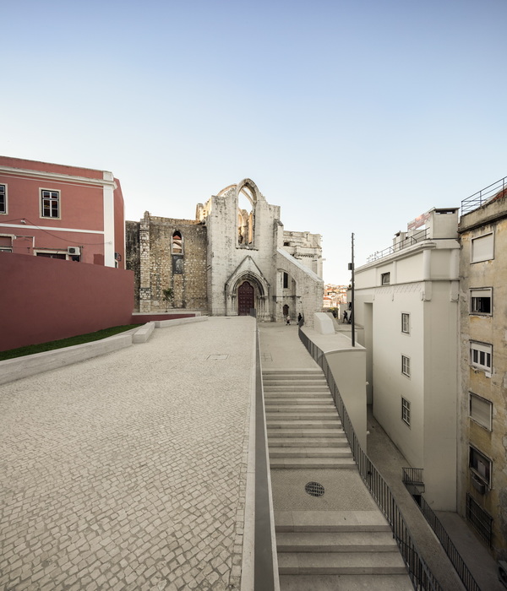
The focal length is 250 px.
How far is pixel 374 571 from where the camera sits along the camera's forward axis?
4.68m

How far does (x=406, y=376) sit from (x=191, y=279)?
62.9 feet

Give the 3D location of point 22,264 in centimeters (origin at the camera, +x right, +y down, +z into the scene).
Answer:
(-761, -102, 830)

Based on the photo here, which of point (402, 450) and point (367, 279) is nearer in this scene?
point (402, 450)

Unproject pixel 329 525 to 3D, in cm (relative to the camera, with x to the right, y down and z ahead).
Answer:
(155, 467, 511)

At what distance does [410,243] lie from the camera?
12492 millimetres

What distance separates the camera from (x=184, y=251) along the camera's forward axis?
2433 centimetres

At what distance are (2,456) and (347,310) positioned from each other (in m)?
24.6

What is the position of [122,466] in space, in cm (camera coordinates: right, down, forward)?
(-180, 235, 347)

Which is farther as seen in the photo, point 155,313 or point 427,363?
point 155,313

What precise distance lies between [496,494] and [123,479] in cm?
1202

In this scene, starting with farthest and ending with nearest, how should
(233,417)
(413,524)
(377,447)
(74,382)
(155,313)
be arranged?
(155,313), (377,447), (413,524), (74,382), (233,417)

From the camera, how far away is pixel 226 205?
902 inches

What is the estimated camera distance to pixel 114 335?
11086 mm

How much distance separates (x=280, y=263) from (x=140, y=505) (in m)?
20.5

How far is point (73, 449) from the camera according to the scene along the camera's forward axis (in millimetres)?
3789

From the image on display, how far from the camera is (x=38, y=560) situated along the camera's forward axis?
2.21 m

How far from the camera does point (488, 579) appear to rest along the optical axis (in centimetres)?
747

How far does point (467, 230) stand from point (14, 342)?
1681cm

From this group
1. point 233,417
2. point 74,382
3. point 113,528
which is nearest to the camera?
point 113,528

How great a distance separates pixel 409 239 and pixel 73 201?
18930 mm

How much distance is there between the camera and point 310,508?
5.53m

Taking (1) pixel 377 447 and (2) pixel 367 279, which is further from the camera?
(2) pixel 367 279
